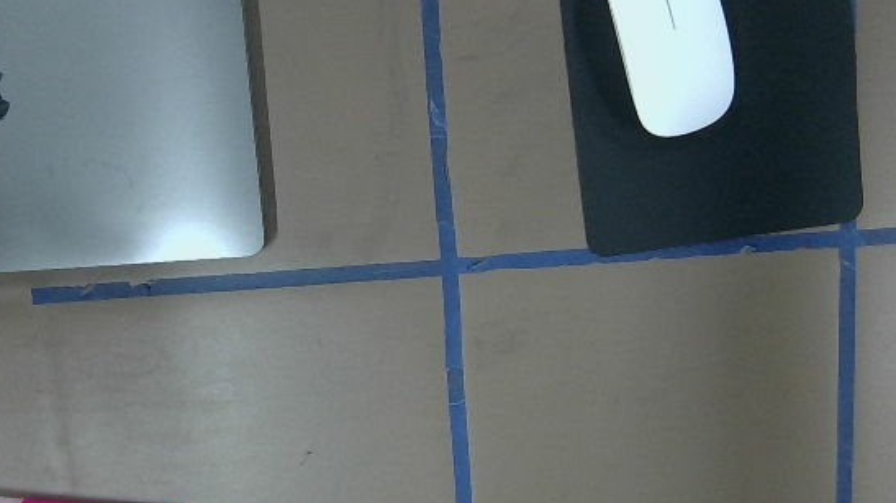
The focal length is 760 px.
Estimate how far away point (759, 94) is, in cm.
43.8
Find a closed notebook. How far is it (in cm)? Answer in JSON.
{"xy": [81, 79], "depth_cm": 42.9}
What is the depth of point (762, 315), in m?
0.458
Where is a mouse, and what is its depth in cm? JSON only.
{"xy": [670, 31], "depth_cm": 40.8}
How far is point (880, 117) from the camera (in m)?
0.442
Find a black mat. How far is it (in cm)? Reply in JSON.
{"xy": [787, 177], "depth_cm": 44.5}
